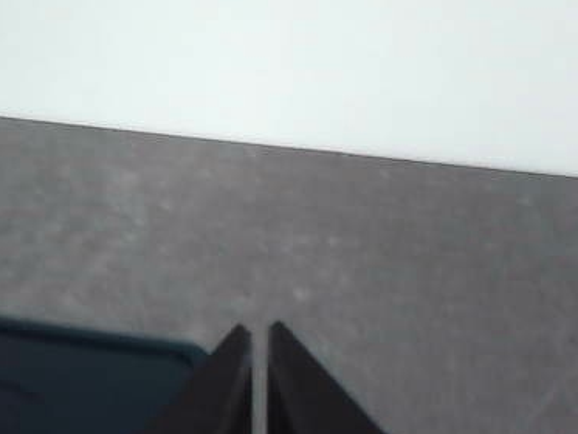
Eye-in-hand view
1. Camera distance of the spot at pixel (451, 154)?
~73.1 centimeters
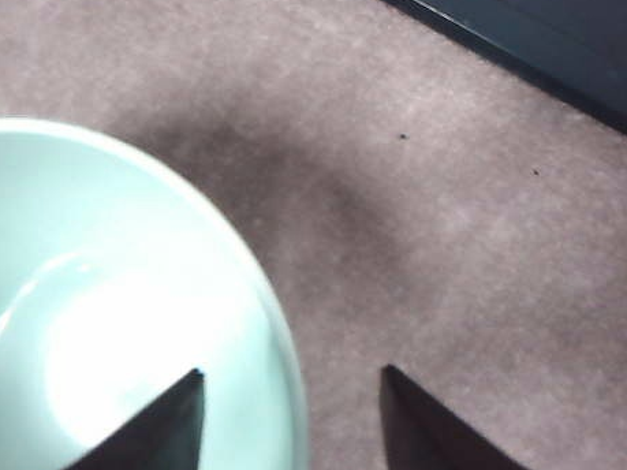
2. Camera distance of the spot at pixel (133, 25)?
~17.4 centimeters
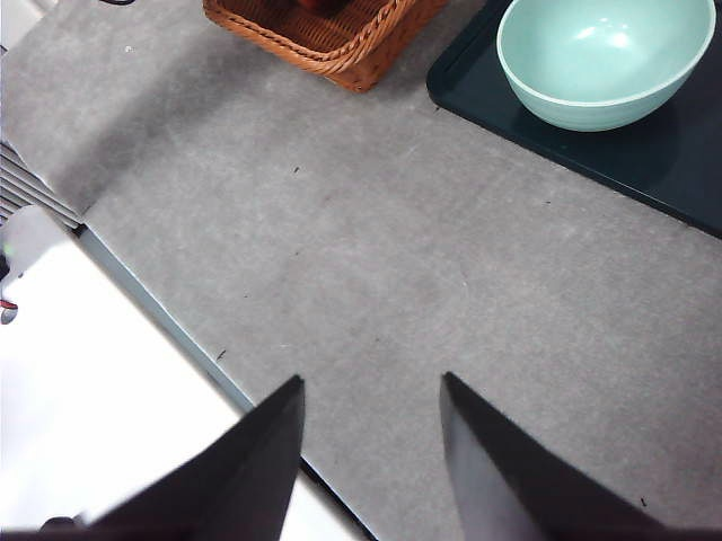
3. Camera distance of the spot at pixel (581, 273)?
~30.8 centimeters
